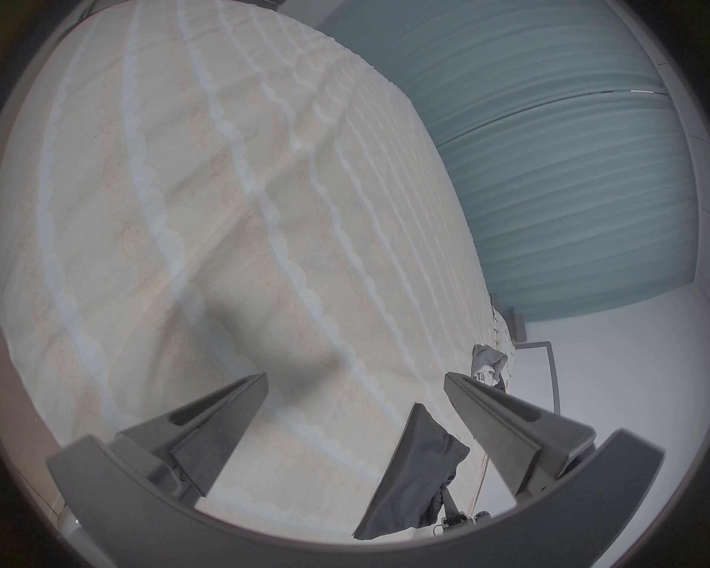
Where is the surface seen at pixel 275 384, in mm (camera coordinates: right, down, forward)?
(-57, 73, 124)

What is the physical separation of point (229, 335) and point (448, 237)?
60.9cm

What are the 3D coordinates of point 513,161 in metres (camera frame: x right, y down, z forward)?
(1.086, -0.835, 0.924)

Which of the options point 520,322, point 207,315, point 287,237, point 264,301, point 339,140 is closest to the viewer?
point 207,315

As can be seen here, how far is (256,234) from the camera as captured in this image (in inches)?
5.10

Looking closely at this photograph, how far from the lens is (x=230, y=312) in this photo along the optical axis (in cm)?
11.2

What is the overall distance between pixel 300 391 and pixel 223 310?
8.5 cm

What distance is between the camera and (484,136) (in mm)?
942

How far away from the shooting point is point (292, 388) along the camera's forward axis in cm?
13.3

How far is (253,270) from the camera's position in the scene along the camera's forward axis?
0.129 meters

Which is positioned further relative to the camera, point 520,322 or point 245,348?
point 520,322

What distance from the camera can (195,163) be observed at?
99 mm

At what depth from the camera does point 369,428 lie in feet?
0.596

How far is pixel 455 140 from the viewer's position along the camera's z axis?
106.0cm

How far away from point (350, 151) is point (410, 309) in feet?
0.833

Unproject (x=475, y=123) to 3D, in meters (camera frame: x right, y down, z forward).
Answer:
(0.821, -1.087, 0.922)

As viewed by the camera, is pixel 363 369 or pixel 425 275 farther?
pixel 425 275

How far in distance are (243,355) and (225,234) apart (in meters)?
0.080

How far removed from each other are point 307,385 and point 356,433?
0.086 m

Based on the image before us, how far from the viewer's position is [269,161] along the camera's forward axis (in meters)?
0.148

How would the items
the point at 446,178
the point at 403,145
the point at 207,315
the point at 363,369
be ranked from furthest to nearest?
the point at 446,178 > the point at 403,145 > the point at 363,369 > the point at 207,315

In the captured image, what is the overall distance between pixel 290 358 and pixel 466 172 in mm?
1578

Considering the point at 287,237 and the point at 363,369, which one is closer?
the point at 287,237
